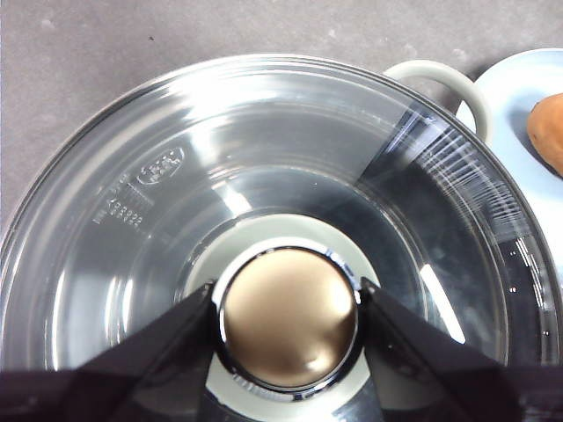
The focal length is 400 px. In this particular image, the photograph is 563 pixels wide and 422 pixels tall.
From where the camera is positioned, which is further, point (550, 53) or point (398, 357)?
point (550, 53)

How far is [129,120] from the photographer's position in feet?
0.581

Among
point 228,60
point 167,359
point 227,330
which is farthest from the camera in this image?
point 228,60

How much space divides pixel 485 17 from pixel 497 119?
102 millimetres

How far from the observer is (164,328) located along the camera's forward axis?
0.097 m

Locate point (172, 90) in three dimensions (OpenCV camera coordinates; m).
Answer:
(-0.051, -0.054, 0.179)

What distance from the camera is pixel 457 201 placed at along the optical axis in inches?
7.68

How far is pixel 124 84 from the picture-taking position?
337 mm

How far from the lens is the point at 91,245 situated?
182 mm

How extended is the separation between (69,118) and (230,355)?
0.299m

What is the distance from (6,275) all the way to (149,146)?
0.079 m

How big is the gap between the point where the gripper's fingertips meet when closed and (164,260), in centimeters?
9.0

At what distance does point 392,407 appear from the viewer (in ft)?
0.314

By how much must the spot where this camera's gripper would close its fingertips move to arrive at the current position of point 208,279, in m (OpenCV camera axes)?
(-0.026, -0.004, 0.001)

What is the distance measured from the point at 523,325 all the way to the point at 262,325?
0.136 meters

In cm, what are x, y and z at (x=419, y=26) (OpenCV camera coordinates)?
(11.9, -16.8, 36.4)

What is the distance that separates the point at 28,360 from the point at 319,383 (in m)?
0.132

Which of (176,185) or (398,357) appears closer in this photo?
(398,357)

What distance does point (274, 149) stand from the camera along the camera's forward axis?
20.2 centimetres

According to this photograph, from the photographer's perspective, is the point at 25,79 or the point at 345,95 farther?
the point at 25,79

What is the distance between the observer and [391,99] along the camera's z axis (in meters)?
0.189

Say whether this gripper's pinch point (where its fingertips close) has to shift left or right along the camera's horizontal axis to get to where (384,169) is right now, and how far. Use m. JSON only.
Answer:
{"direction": "right", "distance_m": 0.049}

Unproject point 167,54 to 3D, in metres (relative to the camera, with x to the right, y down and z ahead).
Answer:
(-0.103, -0.135, 0.345)

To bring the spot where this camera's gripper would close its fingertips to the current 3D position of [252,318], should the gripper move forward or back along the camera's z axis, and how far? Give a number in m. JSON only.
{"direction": "back", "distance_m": 0.027}

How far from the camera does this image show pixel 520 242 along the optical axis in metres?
0.181

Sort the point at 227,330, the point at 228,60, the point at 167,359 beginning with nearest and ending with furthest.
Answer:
the point at 167,359
the point at 227,330
the point at 228,60

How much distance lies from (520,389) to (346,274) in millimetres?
59
